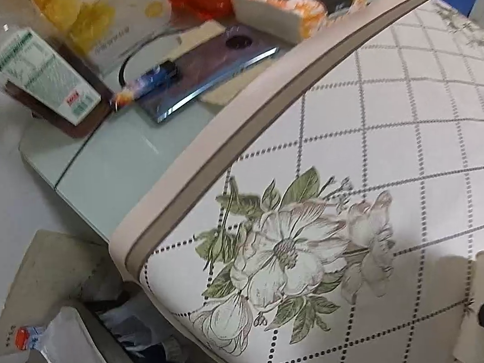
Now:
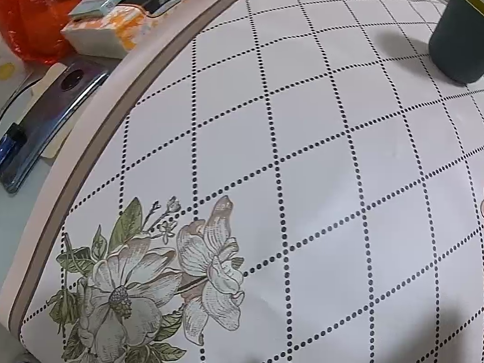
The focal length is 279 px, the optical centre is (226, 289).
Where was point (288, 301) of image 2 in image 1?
[419, 283]
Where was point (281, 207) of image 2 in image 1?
[423, 212]
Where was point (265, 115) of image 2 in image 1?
[415, 138]
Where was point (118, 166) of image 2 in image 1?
[296, 135]
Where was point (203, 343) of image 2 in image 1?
[355, 302]
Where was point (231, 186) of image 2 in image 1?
[391, 184]
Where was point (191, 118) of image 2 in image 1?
[361, 120]
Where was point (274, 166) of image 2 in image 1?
[421, 180]
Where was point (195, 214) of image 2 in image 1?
[364, 197]
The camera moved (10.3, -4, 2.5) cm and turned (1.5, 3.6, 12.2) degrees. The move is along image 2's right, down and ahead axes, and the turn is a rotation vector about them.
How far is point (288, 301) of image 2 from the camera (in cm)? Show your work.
Match in image 1: (419, 283)
Lens distortion: too large to triangulate
Depth: about 17.6 cm
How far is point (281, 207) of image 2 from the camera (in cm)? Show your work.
Match in image 1: (423, 212)
Lens distortion: too large to triangulate
Depth: about 17.7 cm
